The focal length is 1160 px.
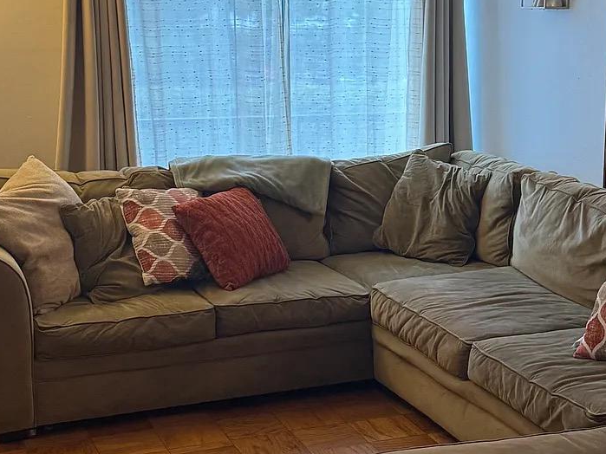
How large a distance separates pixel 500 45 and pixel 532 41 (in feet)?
1.01

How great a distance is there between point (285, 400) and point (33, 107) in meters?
1.79

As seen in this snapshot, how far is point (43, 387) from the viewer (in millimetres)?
3972

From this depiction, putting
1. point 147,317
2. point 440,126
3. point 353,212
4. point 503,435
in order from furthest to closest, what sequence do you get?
1. point 440,126
2. point 353,212
3. point 147,317
4. point 503,435

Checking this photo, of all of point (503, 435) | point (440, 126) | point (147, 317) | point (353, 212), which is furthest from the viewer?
point (440, 126)

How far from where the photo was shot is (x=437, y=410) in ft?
12.7

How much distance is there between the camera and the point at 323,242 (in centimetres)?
479

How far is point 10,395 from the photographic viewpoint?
3900 mm

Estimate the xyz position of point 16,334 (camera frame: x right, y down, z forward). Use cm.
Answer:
(-94, 36, 387)

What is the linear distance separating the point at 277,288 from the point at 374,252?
0.69m

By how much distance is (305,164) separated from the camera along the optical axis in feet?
15.7

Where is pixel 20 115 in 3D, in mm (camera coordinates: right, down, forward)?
(-1217, -480, 5134)

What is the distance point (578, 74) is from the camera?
5005 millimetres

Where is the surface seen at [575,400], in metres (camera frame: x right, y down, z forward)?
(0.73, 0.46, 3.03)

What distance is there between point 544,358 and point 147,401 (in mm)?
1507

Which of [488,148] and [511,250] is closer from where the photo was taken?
[511,250]

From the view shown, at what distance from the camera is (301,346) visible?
4284mm

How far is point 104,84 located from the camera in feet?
16.9

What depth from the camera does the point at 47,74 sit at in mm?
5134

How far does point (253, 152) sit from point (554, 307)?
210 cm

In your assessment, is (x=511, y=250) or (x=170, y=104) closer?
(x=511, y=250)

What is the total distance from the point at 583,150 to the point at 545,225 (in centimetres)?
93

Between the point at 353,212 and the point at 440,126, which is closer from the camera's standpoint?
the point at 353,212
